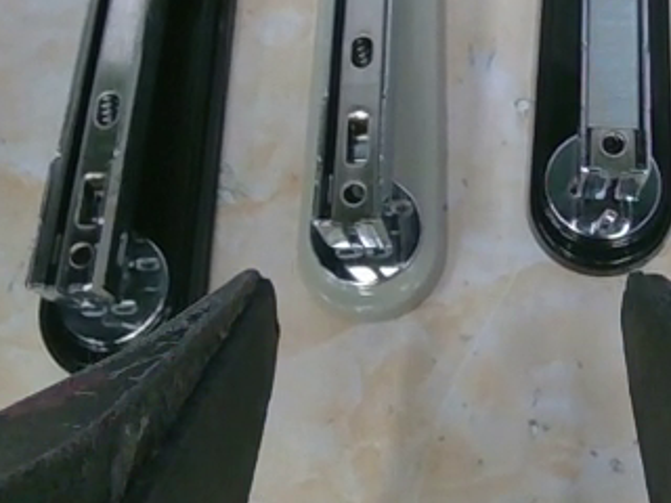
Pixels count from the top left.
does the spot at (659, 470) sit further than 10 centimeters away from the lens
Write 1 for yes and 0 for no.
1
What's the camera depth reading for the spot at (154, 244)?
23.9 centimeters
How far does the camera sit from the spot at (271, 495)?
22.7 centimeters
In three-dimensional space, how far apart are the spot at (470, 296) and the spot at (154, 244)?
8.1 centimeters
